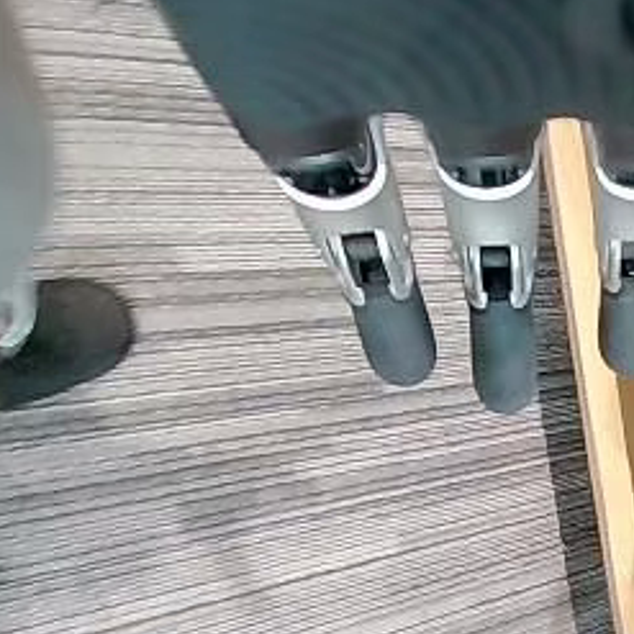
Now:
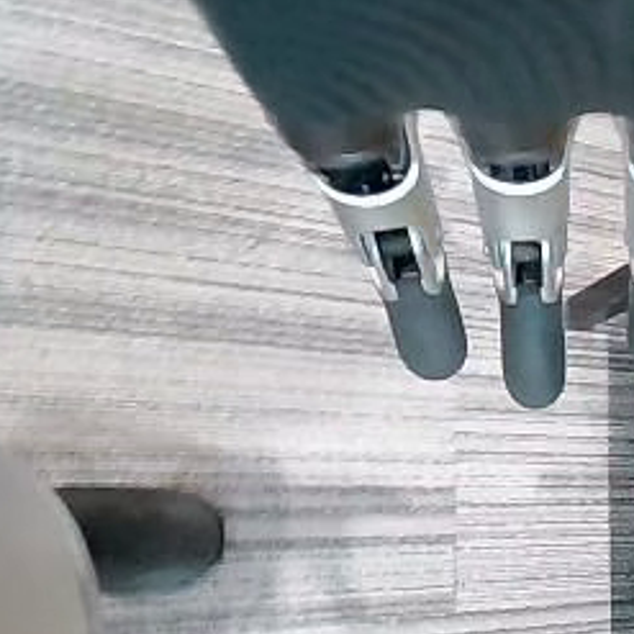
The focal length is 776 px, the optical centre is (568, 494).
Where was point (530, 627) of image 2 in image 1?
[460, 404]
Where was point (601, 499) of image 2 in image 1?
hidden
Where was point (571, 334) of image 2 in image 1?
hidden
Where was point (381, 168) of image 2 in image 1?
on the gripper
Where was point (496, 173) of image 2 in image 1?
on the gripper
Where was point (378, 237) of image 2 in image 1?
on the gripper
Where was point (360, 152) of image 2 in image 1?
on the gripper
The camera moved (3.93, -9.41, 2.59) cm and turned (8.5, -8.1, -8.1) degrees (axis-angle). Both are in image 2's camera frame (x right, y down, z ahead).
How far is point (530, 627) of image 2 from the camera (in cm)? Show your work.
Match in image 1: (460, 404)
Lens distortion: small
Without the rotation = (460, 404) rotated by (-8.5, 8.1, 8.1) degrees = (576, 513)
Shift in y = 513 - 627 = -114 px
Pixels from centre = 513 - 494 = 19 px
Depth = (focal length · move down - pixels from centre · move ahead) / shift = (776 · (-9.41) - 19 · 2.59) / (-114) = (-7302.16 - 49.21) / (-114) = -7351.37 / (-114) = 64.5 cm
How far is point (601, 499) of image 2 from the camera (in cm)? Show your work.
Match in image 1: hidden, so can't triangulate
Depth ≈ 66.4 cm
